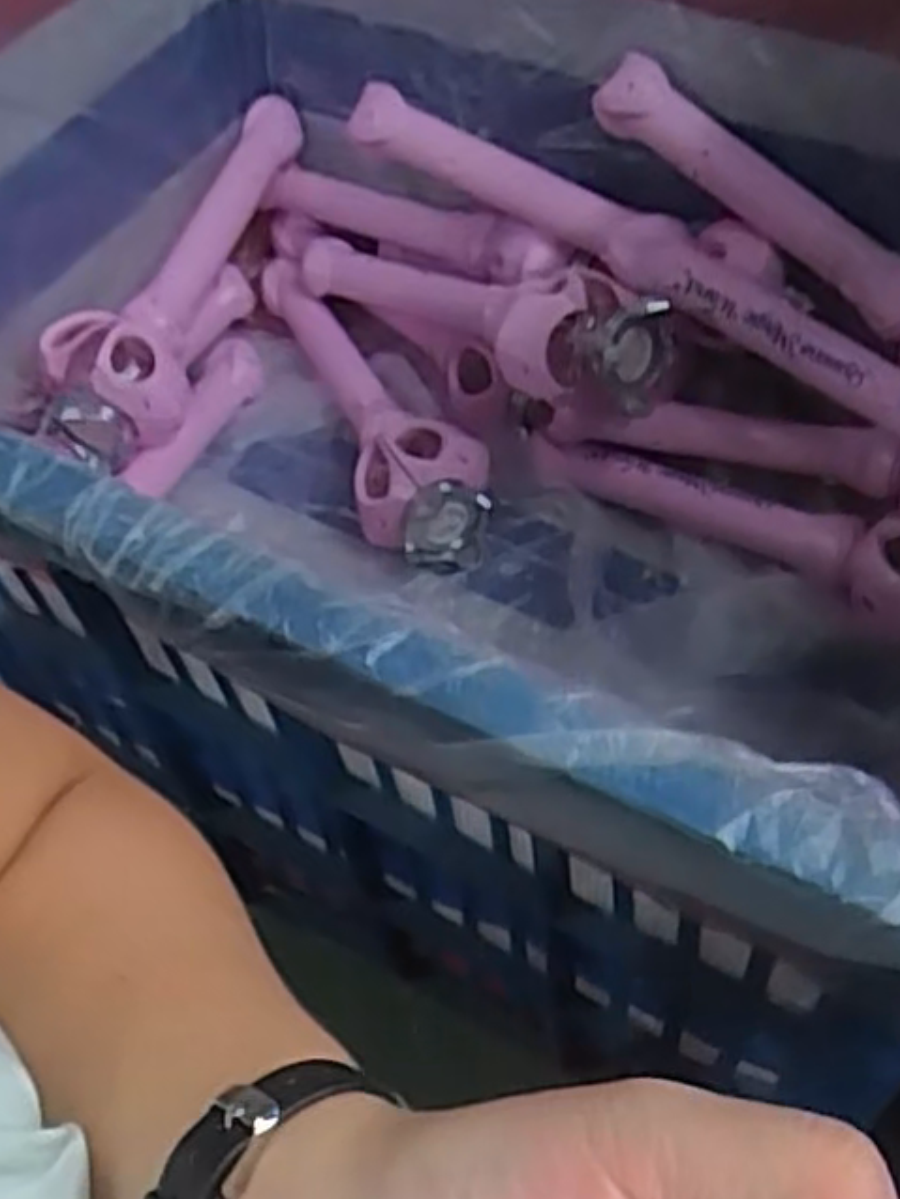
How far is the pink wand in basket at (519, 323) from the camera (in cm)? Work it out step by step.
Edge pixels: (310, 291), (676, 349)
True size ~ 27.3 cm
Size in pixels = sqrt((676 - 310)**2 + (349 - 291)**2) = 371 px
Focal length ~ 1190 px
Distance = focal length * true size / size in pixels = 1190 * 27.3 / 371 = 87.6 cm
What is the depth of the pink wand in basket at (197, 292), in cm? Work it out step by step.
Edge pixels: (301, 149), (38, 437)
True size ~ 30.3 cm
Size in pixels = sqrt((301 - 38)**2 + (437 - 149)**2) = 390 px
Distance = focal length * true size / size in pixels = 1190 * 30.3 / 390 = 92.5 cm
